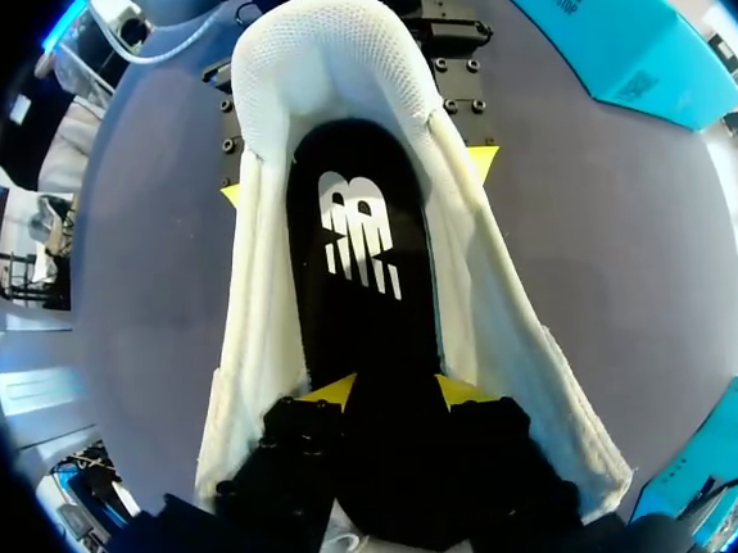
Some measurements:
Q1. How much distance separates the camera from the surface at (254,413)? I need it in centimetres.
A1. Roughly 7 cm.

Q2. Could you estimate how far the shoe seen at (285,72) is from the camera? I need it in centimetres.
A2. 5 cm, roughly.

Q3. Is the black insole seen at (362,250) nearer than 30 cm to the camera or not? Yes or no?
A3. Yes

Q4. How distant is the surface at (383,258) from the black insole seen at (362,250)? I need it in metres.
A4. Straight line: 0.01 m.

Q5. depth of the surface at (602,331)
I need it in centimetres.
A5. The surface at (602,331) sits about 13 cm away.

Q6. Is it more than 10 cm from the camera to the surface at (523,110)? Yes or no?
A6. Yes

